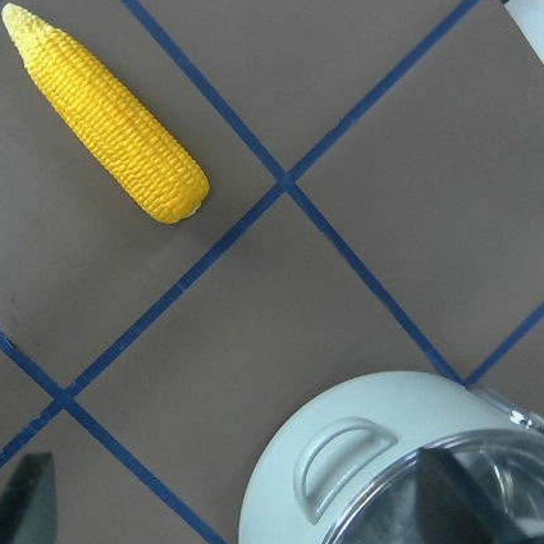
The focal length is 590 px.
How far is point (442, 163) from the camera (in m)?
0.488
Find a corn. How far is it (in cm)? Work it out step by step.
Location: (124, 137)
Endpoints: (3, 7), (193, 211)
Size in the image = √((193 − 3)² + (211 − 7)²) = 279 px
True size ≈ 18.4 cm
Distance from the camera = focal length × true size ÷ size in the image = 590 × 18.4 ÷ 279 = 38.9 cm
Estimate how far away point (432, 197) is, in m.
0.489
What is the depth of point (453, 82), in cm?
48.3
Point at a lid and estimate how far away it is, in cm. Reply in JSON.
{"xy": [536, 480], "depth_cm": 41.7}
